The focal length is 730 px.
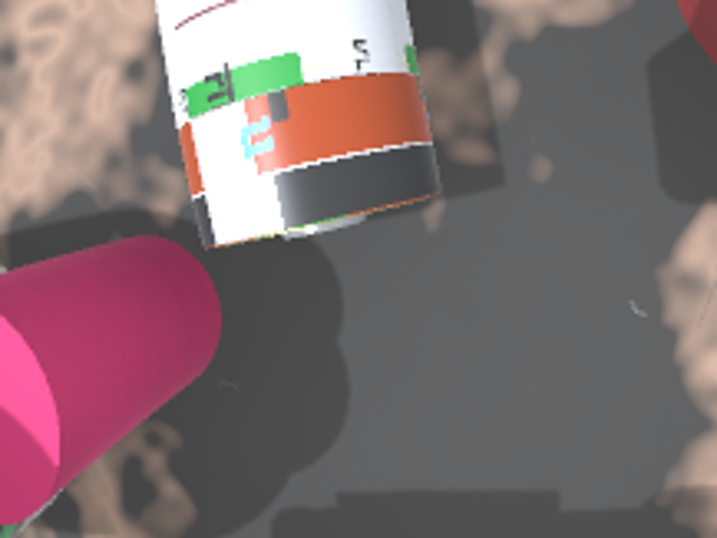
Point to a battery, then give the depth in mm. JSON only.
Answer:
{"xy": [282, 1], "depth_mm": 79}

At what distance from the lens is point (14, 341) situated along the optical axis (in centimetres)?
7.1

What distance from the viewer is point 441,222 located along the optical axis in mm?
112

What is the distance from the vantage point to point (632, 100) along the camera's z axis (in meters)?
0.10

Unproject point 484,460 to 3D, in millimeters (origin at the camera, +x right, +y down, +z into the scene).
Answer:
(21, 32, 117)

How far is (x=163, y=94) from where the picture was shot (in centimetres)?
11.7

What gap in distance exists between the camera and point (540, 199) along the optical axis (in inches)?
4.29

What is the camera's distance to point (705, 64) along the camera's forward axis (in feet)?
0.33

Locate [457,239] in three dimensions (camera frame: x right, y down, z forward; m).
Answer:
(0.015, -0.005, 0.112)

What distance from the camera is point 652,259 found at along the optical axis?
10.7cm

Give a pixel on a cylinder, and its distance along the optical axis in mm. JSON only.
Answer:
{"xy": [44, 371], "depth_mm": 71}

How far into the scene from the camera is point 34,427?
72mm
